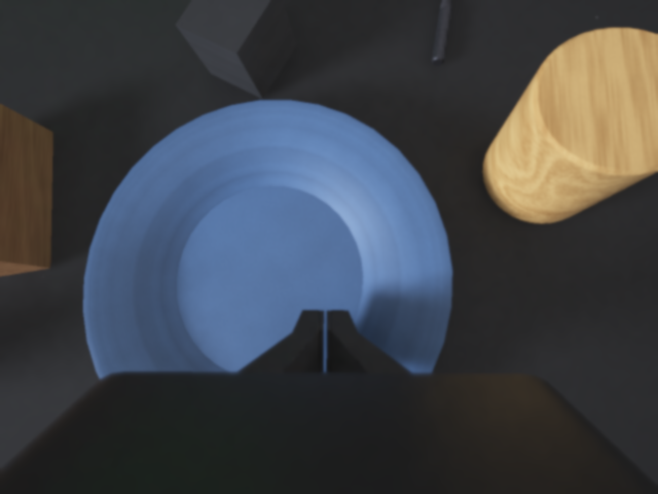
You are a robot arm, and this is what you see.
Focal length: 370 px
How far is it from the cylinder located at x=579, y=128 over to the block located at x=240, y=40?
12.0 cm.

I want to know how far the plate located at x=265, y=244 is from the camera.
15.4 cm.

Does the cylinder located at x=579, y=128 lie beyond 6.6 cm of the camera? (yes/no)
Yes.

